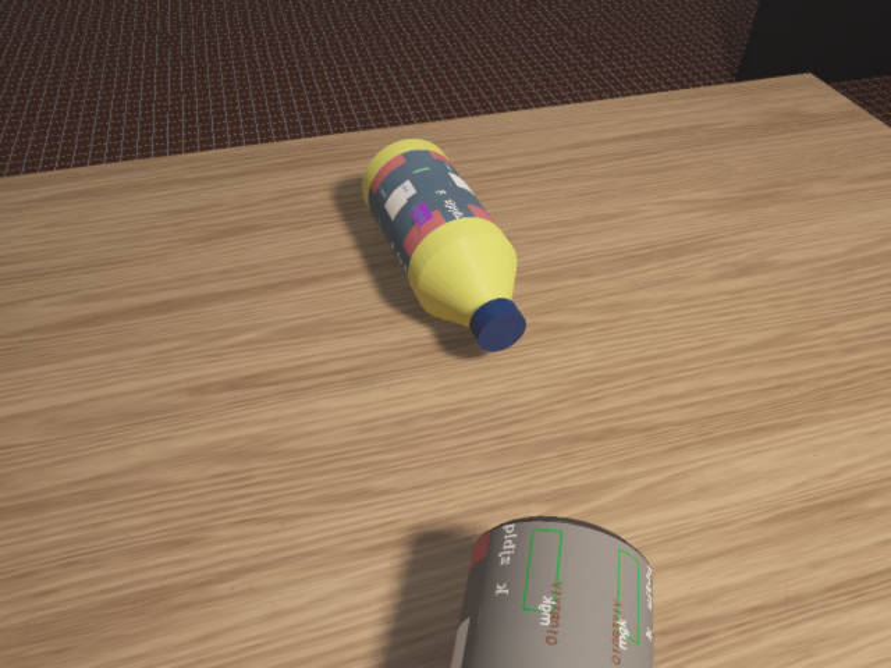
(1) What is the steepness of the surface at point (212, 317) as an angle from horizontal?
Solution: Roughly 0°
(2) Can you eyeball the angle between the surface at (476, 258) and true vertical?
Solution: Roughly 58°
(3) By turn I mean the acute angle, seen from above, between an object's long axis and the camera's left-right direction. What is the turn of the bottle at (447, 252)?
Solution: Roughly 69°
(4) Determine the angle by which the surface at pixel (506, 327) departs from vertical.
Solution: Roughly 0°
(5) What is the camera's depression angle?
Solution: Roughly 45°
